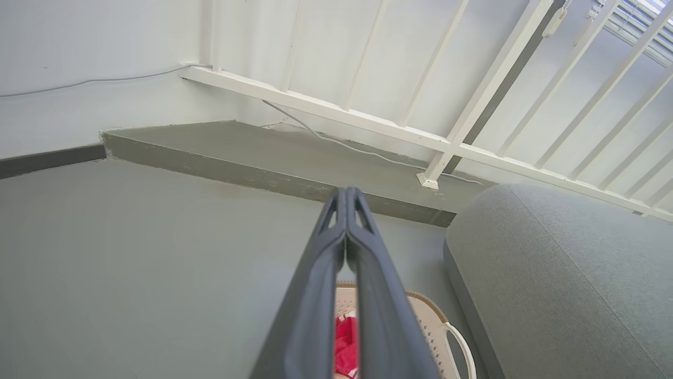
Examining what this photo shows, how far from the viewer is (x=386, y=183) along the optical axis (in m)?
0.85

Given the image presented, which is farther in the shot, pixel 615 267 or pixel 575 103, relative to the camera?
pixel 575 103

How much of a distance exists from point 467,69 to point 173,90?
92.4cm

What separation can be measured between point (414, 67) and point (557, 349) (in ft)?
2.71

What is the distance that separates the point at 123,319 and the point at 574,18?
135.6 cm

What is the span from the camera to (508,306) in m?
0.45

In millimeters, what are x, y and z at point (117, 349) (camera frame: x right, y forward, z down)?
(-334, 370, 259)

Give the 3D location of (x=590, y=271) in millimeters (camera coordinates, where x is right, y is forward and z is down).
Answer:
(400, 380, 142)

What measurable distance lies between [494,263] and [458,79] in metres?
0.67

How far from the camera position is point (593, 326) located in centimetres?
33.4

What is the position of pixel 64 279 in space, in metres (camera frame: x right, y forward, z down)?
(-0.467, 0.412, 0.170)

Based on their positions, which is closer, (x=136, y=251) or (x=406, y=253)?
(x=136, y=251)

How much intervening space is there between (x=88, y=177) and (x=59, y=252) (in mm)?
217

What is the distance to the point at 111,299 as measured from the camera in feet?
1.37

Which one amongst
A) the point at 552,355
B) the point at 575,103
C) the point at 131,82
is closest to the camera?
the point at 552,355

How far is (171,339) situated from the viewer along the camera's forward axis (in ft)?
1.33

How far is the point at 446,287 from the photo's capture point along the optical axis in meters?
0.67

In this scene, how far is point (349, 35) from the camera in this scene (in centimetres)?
83.7

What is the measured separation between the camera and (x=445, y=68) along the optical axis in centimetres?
87.3

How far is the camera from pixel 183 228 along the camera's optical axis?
0.57 m

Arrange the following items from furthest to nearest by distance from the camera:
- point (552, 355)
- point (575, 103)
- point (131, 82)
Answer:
point (575, 103) → point (131, 82) → point (552, 355)

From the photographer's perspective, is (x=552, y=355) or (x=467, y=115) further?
(x=467, y=115)

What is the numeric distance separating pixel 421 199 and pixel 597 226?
1.447 feet
